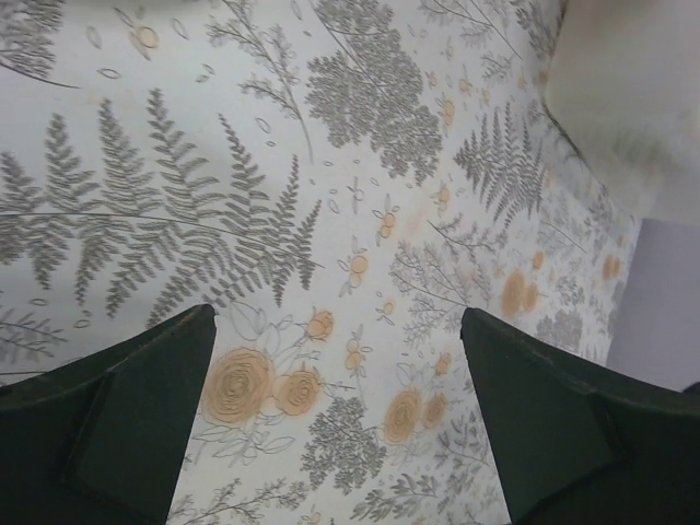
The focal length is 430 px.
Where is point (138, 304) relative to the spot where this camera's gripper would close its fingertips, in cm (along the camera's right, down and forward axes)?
(-8.3, -0.2, 2.8)

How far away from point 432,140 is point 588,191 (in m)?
0.31

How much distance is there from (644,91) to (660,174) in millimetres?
140

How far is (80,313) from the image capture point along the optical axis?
16.3 cm

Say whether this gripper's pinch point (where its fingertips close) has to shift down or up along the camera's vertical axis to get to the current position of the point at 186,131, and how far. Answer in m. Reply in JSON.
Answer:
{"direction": "up", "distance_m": 0.075}

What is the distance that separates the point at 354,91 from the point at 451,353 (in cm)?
21.6

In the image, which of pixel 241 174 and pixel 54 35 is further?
pixel 241 174

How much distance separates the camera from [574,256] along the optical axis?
1.650 ft

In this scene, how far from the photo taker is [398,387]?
30.7 centimetres

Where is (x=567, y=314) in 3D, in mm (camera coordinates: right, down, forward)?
(272, 58, 514)

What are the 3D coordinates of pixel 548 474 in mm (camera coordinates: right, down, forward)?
(43, 43, 89)

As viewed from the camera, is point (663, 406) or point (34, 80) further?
point (34, 80)

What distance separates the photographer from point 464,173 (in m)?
0.32

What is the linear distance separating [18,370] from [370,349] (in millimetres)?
186

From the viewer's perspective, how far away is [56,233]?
154mm

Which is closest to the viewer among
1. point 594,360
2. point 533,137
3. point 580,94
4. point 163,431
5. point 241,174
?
point 163,431

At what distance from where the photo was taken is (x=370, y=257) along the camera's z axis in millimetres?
267

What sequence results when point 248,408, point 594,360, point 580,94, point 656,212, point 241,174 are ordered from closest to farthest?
point 241,174, point 248,408, point 580,94, point 656,212, point 594,360

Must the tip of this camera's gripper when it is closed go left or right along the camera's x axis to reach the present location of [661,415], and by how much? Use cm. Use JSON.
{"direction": "right", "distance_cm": 4.5}

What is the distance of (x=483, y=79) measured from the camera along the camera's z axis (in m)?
0.32

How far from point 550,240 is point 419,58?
0.27 metres

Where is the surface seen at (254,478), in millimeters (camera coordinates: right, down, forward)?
(-47, 115, 231)

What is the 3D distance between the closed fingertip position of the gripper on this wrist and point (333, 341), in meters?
0.11

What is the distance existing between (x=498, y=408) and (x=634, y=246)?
27.78 inches

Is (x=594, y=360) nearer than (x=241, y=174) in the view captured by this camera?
No

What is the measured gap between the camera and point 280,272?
223mm

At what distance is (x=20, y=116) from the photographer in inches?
5.60
